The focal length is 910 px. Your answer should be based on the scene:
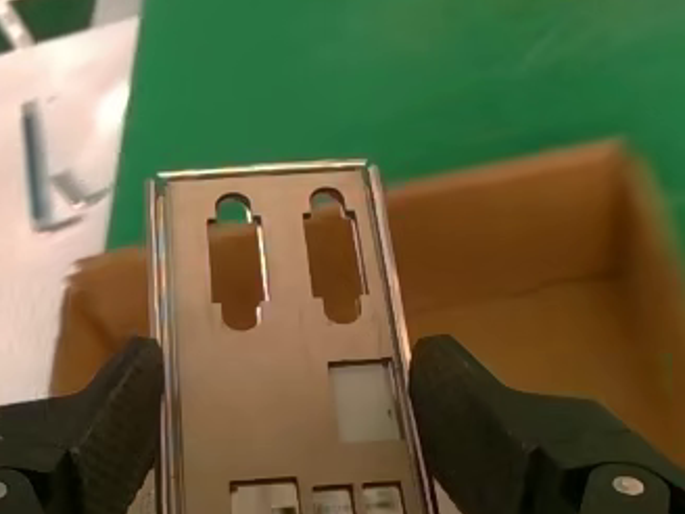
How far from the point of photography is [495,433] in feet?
0.450

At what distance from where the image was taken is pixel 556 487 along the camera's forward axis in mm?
125

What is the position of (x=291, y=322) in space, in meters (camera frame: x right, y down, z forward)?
(-0.010, 0.013, 0.176)

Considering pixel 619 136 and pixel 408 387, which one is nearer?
pixel 408 387

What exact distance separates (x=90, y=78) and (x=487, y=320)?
435mm

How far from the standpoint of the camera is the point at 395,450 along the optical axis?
16.3cm

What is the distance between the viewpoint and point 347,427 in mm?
165

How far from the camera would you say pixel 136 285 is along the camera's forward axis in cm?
29.8

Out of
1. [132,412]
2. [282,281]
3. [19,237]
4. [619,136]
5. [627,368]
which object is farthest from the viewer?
[19,237]

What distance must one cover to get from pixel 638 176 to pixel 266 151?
0.531ft

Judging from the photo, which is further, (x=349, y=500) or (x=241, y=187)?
(x=241, y=187)

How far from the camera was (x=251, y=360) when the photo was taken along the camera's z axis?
170 mm

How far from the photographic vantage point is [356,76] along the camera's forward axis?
396 millimetres

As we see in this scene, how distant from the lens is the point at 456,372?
15.3 cm

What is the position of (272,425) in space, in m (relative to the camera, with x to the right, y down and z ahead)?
(-0.013, 0.031, 0.163)

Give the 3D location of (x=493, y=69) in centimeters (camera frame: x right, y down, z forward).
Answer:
(5.8, -7.4, 38.0)

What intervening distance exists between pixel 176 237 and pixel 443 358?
2.41 inches

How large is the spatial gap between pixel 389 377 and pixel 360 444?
0.015 m

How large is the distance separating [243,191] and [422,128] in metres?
0.188

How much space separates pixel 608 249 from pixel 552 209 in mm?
26

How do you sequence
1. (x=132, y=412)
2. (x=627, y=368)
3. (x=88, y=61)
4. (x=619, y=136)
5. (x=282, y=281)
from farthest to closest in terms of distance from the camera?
1. (x=88, y=61)
2. (x=619, y=136)
3. (x=627, y=368)
4. (x=282, y=281)
5. (x=132, y=412)

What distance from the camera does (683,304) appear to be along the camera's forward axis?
0.240 m

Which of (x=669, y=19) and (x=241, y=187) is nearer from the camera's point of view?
(x=241, y=187)
